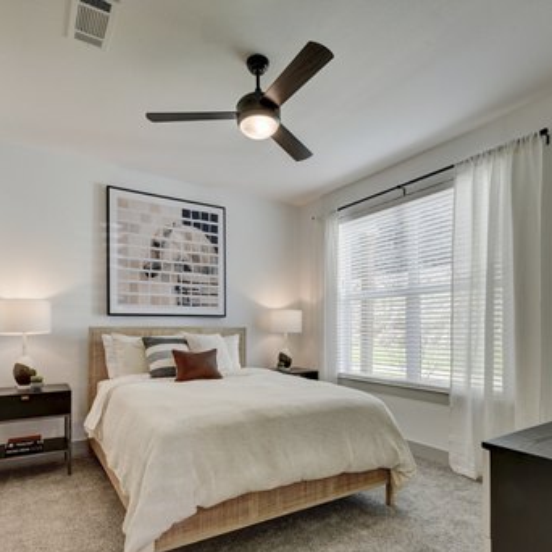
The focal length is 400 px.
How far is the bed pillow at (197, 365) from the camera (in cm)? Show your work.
Endpoints: (175, 365), (218, 365)
True size ~ 33.8 cm
Apparent size = 218 - 175 = 43 px
Distance from the camera = focal length * true size / apparent size = 400 * 33.8 / 43 = 314.4 cm
